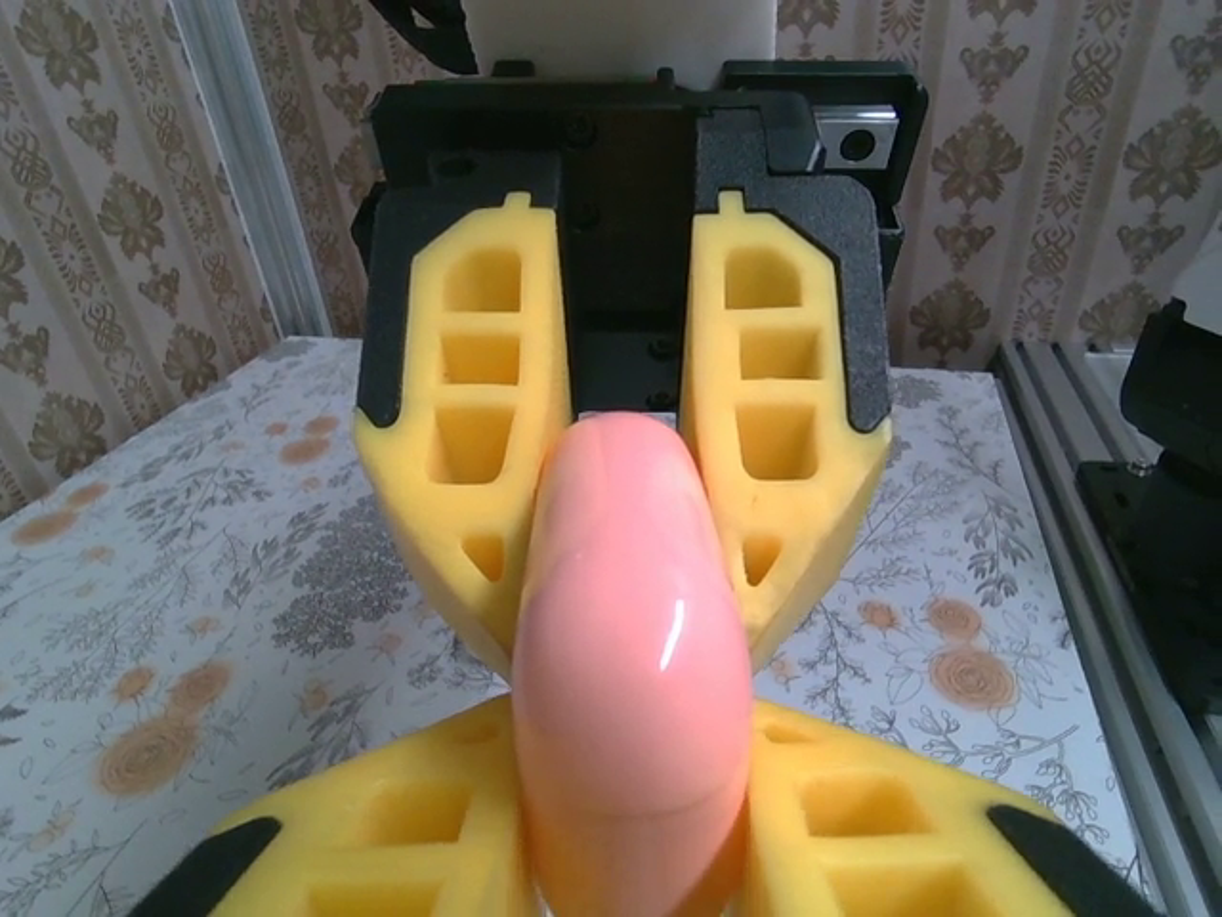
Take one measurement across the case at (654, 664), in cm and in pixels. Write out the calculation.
Actual size ≈ 2.0 cm
Edges: (512, 664), (749, 664)
Size in the image = 749 − 512 = 237 px
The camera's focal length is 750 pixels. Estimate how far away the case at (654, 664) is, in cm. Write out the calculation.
Distance = focal length × actual size ÷ size in the image = 750 × 2.0 ÷ 237 = 6.3 cm
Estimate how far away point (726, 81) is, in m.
0.133
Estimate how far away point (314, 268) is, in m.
0.816
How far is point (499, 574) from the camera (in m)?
0.092
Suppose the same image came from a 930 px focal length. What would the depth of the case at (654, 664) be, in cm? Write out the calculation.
Distance = focal length × actual size ÷ size in the image = 930 × 2.0 ÷ 237 = 7.8 cm
